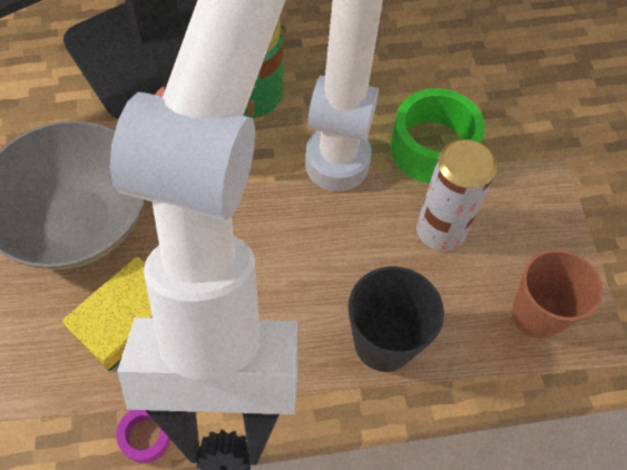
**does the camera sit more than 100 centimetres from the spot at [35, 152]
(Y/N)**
N

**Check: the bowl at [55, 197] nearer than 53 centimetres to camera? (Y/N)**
N

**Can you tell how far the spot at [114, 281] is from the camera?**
approx. 70 centimetres

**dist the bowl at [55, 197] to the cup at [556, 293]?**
approx. 54 centimetres

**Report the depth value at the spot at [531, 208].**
approx. 79 centimetres

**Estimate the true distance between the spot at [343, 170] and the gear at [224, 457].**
approx. 36 centimetres

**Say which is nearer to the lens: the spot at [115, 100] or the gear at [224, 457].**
the gear at [224, 457]

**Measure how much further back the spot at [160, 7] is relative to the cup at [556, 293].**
approx. 12 centimetres

